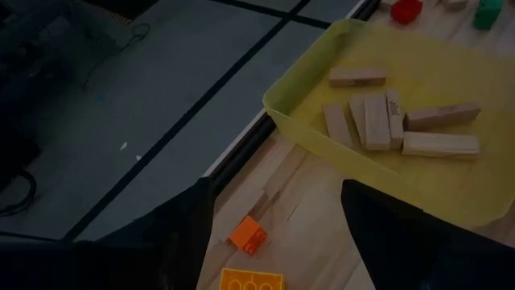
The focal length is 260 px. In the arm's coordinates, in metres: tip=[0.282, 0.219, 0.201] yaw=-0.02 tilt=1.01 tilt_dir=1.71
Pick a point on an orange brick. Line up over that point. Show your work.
Orange brick: pixel (247, 237)
Spot straight below the gripper: (318, 279)
Offset right in the image ≈ -0.067 m
Offset up in the image ≈ 0.039 m
Image right, in the arm's axes = (cos(yaw), sin(yaw)) = (cos(-0.02), sin(-0.02)) = (1.000, -0.020)
Image up, in the arm's axes = (-sin(yaw), cos(yaw)) = (0.020, 1.000)
Move = offset right × image right + offset up × image up = -0.067 × (1.000, -0.020) + 0.039 × (0.020, 1.000) = (-0.066, 0.040) m
Target = tip + move = (0.282, 0.219) + (-0.066, 0.040) = (0.216, 0.259) m
Distance to move = √((-0.066)² + 0.040²) = 0.077 m
Lined up already (within 0.02 m)? 0.077 ≥ 0.02, so no
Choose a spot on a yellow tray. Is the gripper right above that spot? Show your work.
Yellow tray: pixel (442, 73)
Spot straight below the gripper: (318, 279)
Offset right in the image ≈ 0.189 m
Offset up in the image ≈ 0.220 m
Image right, in the arm's axes = (cos(yaw), sin(yaw)) = (cos(-0.02), sin(-0.02)) = (1.000, -0.020)
Image up, in the arm's axes = (-sin(yaw), cos(yaw)) = (0.020, 1.000)
Move = offset right × image right + offset up × image up = 0.189 × (1.000, -0.020) + 0.220 × (0.020, 1.000) = (0.193, 0.216) m
Target = tip + move = (0.282, 0.219) + (0.193, 0.216) = (0.475, 0.435) m
Distance to move = √(0.193² + 0.216²) = 0.290 m
Lined up (within 0.02 m)? 0.290 ≥ 0.02, so no
